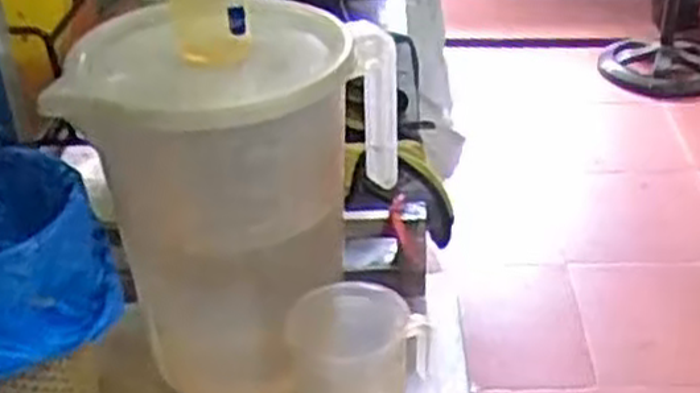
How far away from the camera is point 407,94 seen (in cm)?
116.6

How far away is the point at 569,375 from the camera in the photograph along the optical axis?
6.169ft

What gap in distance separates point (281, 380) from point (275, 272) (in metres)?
0.091

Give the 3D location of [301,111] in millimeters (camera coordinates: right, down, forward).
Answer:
(-28, -52, 608)

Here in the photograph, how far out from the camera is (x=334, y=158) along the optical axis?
0.633 meters

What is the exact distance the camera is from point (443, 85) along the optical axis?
2.106 m

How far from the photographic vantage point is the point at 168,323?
0.690m

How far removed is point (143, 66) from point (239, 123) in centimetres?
8.0

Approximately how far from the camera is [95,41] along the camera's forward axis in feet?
2.168

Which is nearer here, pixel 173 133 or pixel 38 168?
pixel 173 133

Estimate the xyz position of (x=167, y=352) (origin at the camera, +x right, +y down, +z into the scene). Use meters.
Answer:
(-0.125, 0.109, 0.706)

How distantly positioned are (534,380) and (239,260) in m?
1.324

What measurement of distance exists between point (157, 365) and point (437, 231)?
0.313m

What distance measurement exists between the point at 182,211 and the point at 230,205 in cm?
3.0

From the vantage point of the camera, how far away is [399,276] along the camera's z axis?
2.756 feet

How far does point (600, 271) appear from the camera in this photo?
78.29 inches

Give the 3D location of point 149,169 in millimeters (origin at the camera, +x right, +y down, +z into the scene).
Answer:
(-119, -16, 611)

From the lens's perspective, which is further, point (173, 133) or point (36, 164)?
point (36, 164)

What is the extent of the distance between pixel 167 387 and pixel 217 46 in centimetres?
25.0

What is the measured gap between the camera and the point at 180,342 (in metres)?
0.698
